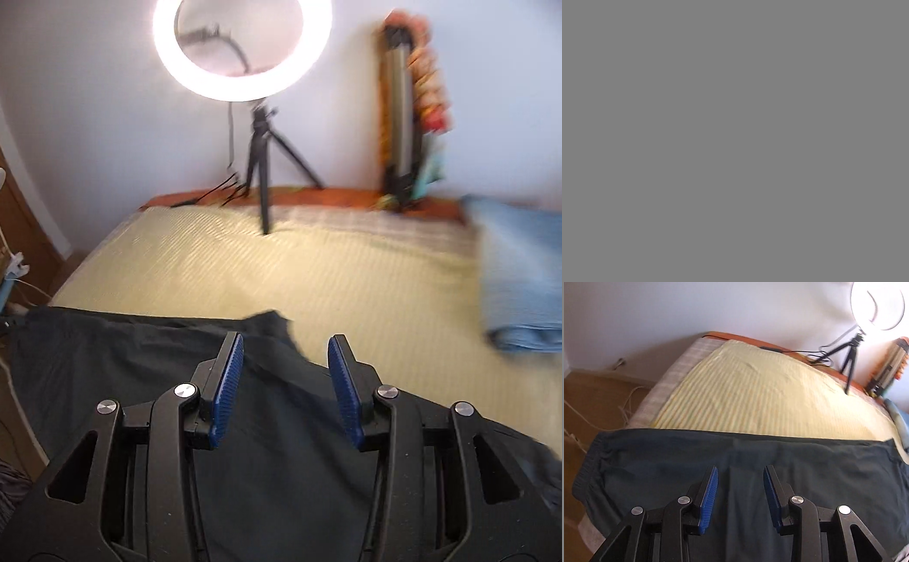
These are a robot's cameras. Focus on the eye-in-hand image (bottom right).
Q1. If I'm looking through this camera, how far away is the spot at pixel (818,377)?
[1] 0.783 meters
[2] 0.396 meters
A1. [2] 0.396 meters

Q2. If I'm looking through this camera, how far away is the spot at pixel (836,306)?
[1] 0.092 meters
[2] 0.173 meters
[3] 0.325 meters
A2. [3] 0.325 meters

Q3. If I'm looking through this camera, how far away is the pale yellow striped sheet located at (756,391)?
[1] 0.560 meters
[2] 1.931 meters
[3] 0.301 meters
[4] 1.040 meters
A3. [3] 0.301 meters

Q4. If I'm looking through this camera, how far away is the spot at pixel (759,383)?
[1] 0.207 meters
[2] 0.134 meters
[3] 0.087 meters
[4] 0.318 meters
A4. [4] 0.318 meters

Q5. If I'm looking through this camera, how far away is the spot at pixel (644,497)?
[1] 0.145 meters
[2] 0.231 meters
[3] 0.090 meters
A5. [1] 0.145 meters

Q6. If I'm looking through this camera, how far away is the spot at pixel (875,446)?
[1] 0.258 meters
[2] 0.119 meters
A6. [1] 0.258 meters

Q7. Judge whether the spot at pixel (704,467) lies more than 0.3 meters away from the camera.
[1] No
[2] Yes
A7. [1] No

